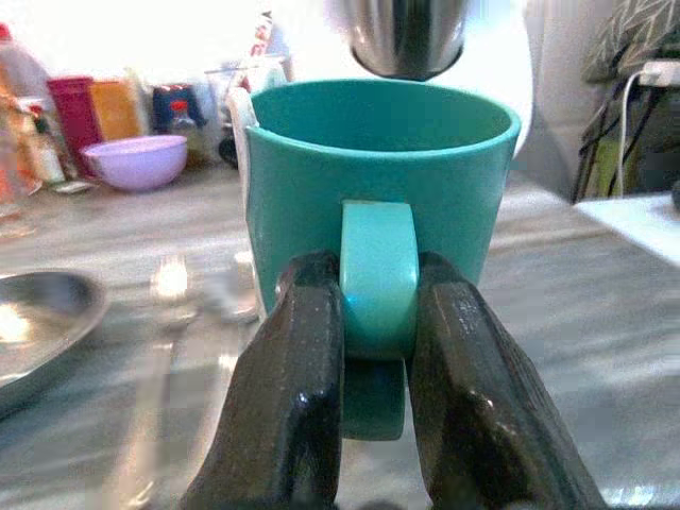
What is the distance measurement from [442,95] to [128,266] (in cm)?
32.6

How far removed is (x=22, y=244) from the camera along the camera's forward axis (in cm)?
45.8

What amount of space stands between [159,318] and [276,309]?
252 millimetres

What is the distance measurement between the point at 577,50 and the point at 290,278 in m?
0.891

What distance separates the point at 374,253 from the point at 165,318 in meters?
0.251

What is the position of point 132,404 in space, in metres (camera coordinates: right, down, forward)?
(-0.108, 0.080, 0.225)

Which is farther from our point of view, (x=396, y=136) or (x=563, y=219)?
(x=563, y=219)

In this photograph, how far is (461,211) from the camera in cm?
10.7

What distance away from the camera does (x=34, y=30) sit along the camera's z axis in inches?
28.42

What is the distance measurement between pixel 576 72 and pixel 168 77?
2.350ft

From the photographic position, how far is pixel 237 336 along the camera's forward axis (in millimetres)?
272

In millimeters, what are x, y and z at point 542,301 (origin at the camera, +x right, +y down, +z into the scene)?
(137, 34, 291)

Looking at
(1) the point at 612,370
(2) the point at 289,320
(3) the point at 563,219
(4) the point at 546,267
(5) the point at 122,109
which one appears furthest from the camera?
(5) the point at 122,109

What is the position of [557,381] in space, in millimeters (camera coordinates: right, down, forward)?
(111, 67, 220)

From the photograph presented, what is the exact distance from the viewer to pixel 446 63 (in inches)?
21.70

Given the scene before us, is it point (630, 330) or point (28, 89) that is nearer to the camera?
point (630, 330)

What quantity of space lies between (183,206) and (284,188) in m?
0.476

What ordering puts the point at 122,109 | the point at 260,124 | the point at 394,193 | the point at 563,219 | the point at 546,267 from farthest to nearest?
the point at 122,109 > the point at 563,219 > the point at 546,267 > the point at 260,124 > the point at 394,193

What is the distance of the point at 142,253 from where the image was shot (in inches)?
16.05

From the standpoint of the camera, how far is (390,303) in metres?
0.077

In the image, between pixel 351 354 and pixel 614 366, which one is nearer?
pixel 351 354

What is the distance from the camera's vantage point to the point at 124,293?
33.0 cm

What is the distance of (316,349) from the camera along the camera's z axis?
6.3 cm
